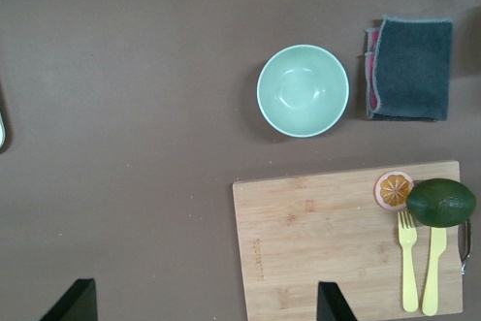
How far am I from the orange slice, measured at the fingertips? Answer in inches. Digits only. 17.6
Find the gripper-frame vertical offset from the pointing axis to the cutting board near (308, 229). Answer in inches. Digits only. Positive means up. -3.9
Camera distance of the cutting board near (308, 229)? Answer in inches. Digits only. 22.0
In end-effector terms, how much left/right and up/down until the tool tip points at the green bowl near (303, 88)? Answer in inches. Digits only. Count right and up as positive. [4.3, 4.3]
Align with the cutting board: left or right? right
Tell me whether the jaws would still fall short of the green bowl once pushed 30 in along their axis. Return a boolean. False
